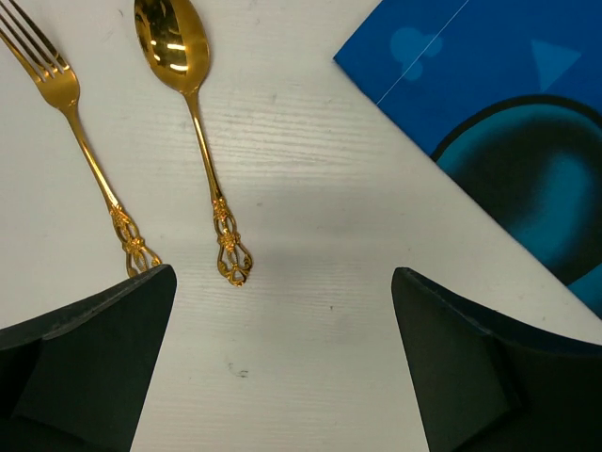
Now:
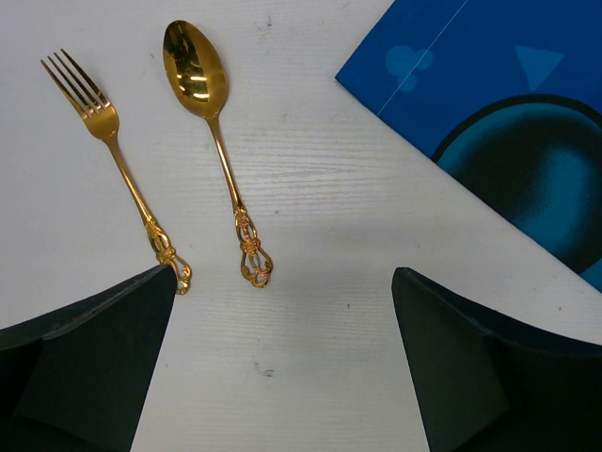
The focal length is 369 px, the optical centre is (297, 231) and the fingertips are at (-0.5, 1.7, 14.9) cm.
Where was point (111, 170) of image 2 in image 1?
[69, 145]
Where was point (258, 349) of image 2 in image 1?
[232, 349]
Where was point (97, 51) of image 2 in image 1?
[53, 0]
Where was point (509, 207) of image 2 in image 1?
[505, 214]
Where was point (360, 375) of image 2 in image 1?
[339, 378]
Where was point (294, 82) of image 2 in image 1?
[287, 59]
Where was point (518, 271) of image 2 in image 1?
[508, 279]
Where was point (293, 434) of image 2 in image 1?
[265, 435]
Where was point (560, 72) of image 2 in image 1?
[572, 72]
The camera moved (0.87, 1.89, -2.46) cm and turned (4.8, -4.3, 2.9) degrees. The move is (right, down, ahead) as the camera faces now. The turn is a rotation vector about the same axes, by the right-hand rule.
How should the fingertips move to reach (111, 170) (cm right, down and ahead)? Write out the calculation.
Match in image 1: (69, 145)
Lens distortion: small
Without the rotation = (69, 145) rotated by (-4.8, 4.3, -2.9) degrees = (105, 190)
Disparity in y = 190 - 170 = 20 px
Pixels from centre = 190 - 231 = -41 px
Depth = (focal length · move down - pixels from centre · move ahead) / disparity = (369 · 1.89 - (-41) · (-2.46)) / 20 = (697.41 - 100.86) / 20 = 596.55 / 20 = 29.8 cm
Right of the camera ≈ -15.2 cm
Down from the camera ≈ -5.0 cm
Offset = (right, down, depth) - fingertips = (-15.2, -5.0, 29.8) - (-0.5, 1.7, 14.9) = (-14.7, -6.7, 14.9) cm
Between the fingers? no
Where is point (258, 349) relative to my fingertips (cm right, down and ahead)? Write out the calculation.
Match in image 1: (232, 349)
Lens distortion: small
Without the rotation = (232, 349) rotated by (-4.8, 4.3, -2.9) degrees = (266, 385)
Disparity in y = 385 - 349 = 36 px
Pixels from centre = 385 - 231 = 154 px
Depth = (focal length · move down - pixels from centre · move ahead) / disparity = (369 · 1.89 - 154 · (-2.46)) / 36 = (697.41 - (-378.84)) / 36 = 1076.25 / 36 = 29.9 cm
Right of the camera = (x - centre x) · depth / focal length = (258 - 297) · 29.9 / 369 = -3.2 cm
Down from the camera = (y - centre y) · depth / focal length = (349 - 231) · 29.9 / 369 = 9.6 cm
Offset = (right, down, depth) - fingertips = (-3.2, 9.6, 29.9) - (-0.5, 1.7, 14.9) = (-2.7, 7.9, 15.0) cm
Between the fingers? no
